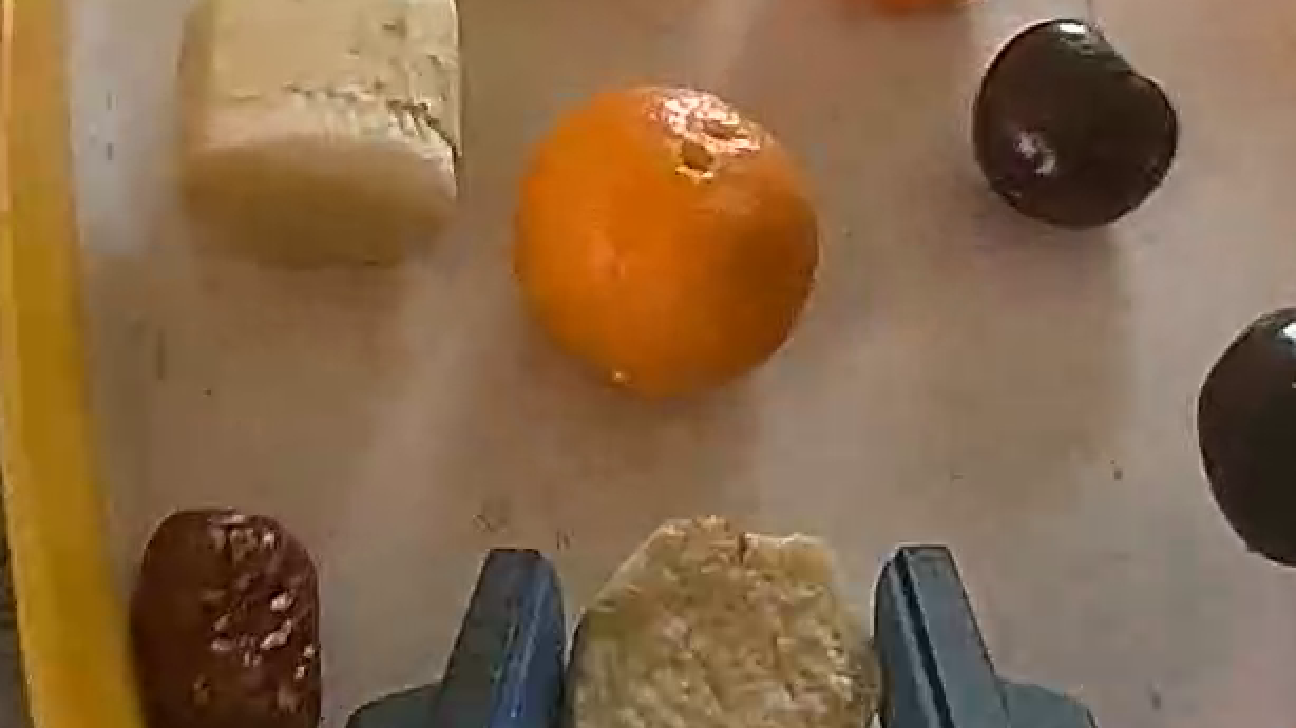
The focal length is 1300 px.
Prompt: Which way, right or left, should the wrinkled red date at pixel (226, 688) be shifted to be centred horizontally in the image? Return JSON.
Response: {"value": "right"}

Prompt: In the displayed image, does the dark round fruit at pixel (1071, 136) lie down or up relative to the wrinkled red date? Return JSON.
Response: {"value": "up"}

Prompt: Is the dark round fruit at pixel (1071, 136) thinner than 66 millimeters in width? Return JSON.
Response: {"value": true}

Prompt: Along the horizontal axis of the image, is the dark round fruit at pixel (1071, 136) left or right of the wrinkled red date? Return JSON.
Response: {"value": "right"}

